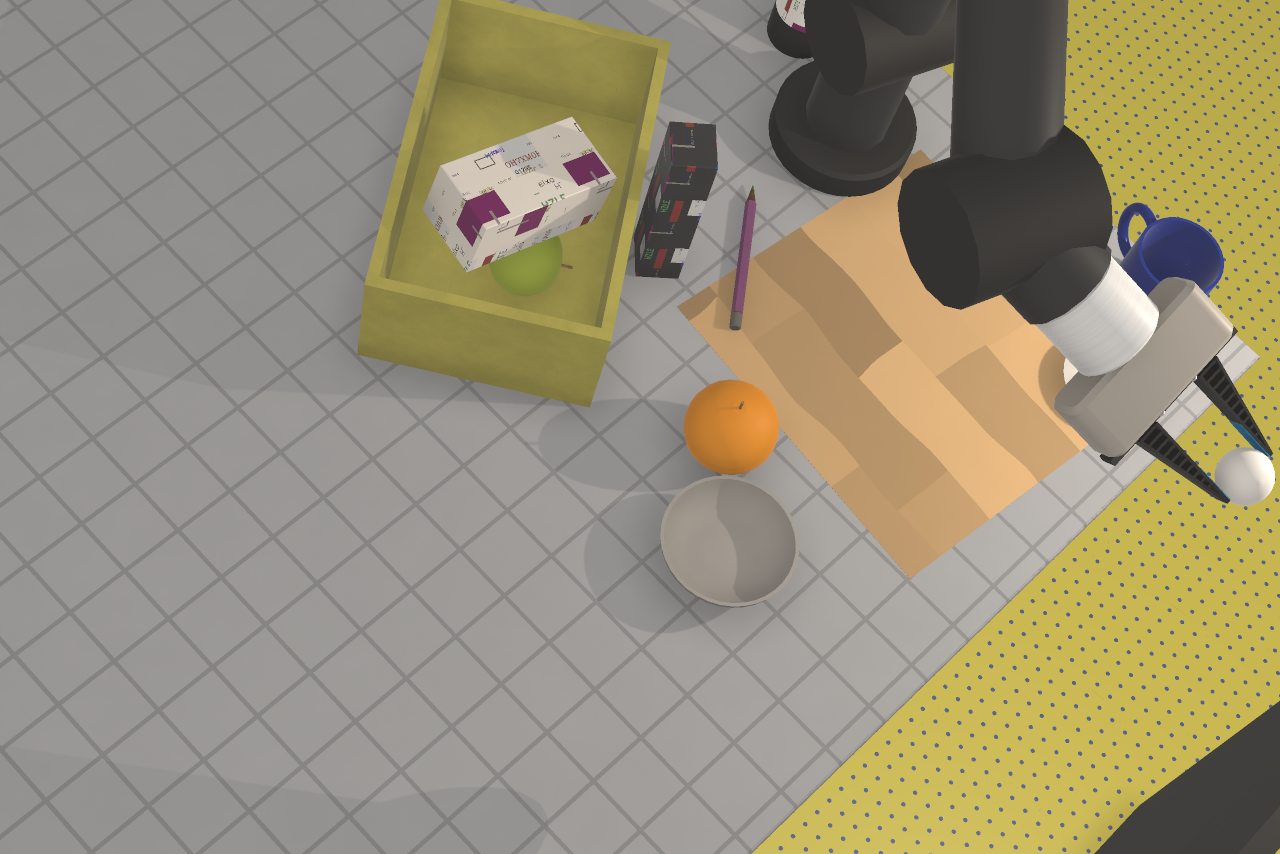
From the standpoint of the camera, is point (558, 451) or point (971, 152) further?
point (558, 451)

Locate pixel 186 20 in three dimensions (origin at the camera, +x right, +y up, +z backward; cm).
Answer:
(-40.4, 36.2, -192.1)

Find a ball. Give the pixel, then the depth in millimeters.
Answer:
[1245, 476], 1560 millimeters

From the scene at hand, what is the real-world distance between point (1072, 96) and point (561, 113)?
136.7cm

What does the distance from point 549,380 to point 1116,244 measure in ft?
1.848

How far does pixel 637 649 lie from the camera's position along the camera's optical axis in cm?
173.3

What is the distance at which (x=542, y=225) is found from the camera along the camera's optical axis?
177.3 cm

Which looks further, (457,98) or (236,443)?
(457,98)

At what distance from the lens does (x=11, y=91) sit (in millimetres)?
1861

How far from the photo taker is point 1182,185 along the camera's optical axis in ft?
10.058

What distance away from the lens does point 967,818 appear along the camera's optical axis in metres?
2.601

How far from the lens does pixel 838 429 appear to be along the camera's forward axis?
1.850 m

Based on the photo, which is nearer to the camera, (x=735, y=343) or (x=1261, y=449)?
(x=1261, y=449)

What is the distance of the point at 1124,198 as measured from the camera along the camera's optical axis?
3.039 metres

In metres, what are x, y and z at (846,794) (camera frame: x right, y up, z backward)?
(0.248, -0.442, -2.589)

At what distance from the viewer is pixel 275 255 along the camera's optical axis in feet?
6.017

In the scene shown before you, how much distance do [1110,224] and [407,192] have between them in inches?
24.77

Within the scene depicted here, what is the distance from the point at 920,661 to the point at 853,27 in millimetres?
523
